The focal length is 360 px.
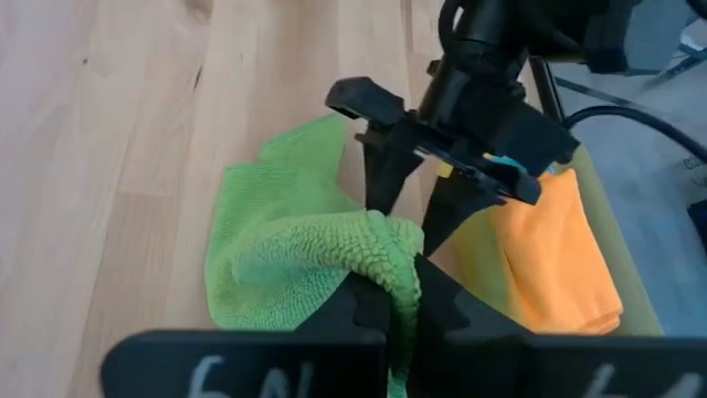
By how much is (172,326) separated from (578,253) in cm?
35.9

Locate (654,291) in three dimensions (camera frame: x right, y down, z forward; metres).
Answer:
(1.682, 0.517, 1.984)

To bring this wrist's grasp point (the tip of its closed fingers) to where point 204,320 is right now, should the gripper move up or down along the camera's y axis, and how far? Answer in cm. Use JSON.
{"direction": "down", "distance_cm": 7.2}

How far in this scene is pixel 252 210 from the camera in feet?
0.99

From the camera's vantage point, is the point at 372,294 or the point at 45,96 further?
the point at 45,96

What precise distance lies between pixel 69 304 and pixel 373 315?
26.8 cm

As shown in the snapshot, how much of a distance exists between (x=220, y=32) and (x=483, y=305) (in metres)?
0.39

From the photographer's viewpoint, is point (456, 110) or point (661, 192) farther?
point (661, 192)

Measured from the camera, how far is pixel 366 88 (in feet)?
0.69

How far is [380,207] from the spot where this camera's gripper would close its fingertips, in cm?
15.1

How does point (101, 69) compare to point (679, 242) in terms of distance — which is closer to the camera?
point (101, 69)

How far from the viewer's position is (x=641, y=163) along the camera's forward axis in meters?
2.41

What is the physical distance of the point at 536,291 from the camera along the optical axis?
0.33 metres

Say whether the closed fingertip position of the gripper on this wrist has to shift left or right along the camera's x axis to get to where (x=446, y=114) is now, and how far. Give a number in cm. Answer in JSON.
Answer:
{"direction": "right", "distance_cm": 5.1}

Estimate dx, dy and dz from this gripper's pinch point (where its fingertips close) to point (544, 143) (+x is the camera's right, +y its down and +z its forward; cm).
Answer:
(10.6, -5.2, 10.9)

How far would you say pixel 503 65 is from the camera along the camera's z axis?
0.769 ft

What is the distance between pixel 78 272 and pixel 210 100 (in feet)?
0.58

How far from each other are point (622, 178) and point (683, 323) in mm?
875

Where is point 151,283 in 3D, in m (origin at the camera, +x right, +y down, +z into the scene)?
(-0.149, 0.063, 0.263)

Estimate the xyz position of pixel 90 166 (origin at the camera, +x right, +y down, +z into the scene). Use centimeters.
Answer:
(-20.3, -2.5, 27.4)

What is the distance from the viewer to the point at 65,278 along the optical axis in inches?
9.60

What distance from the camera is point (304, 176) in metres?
0.33

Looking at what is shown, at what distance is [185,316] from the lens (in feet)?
0.86

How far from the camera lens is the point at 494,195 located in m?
0.27

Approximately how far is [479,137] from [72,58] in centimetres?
33.3

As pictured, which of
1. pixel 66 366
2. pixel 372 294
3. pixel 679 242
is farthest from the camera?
pixel 679 242

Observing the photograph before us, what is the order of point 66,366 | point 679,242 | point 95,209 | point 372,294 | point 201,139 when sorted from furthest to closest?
point 679,242, point 201,139, point 95,209, point 66,366, point 372,294
